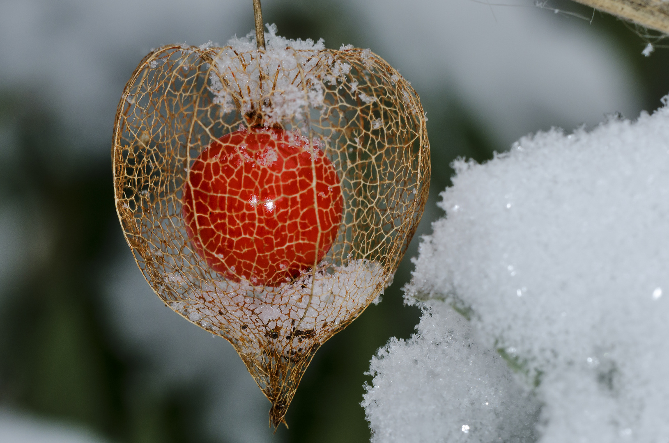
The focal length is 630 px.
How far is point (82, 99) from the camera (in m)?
0.088
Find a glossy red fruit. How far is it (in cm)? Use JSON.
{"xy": [261, 205], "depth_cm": 6.0}
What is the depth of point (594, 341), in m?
0.065
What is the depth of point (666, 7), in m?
0.065
